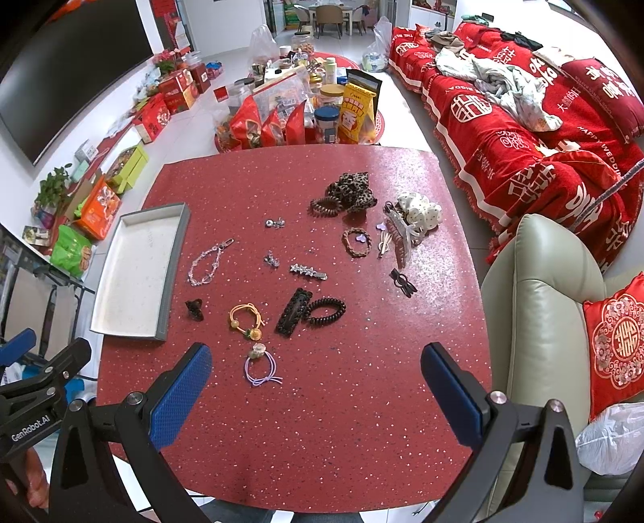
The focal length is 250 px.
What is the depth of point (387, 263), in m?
0.419
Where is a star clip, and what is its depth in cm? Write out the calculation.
Pixel: (308, 272)
Endpoints: (290, 267), (327, 276)
Apparent size = √((327 − 290)² + (276 − 267)²) = 38 px
Physical size ≈ 6.4 cm
Depth = focal length × physical size ÷ apparent size = 250 × 6.4 ÷ 38 = 42.1 cm
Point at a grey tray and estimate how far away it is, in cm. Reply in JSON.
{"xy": [179, 241], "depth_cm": 44.1}
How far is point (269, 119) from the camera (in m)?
0.682
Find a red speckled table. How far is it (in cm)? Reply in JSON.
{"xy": [362, 402], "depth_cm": 32.5}
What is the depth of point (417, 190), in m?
0.490
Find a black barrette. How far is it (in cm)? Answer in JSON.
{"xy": [294, 310], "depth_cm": 38.5}
